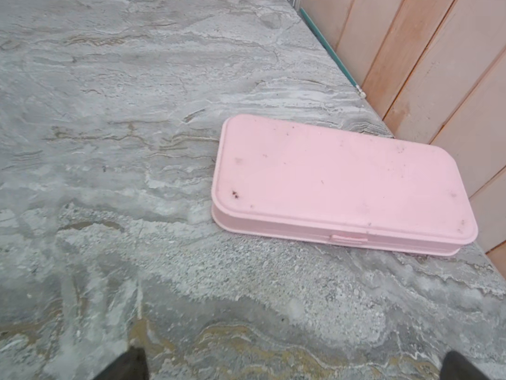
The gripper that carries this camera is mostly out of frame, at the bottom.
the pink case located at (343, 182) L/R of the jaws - right
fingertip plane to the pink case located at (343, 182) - 156 mm
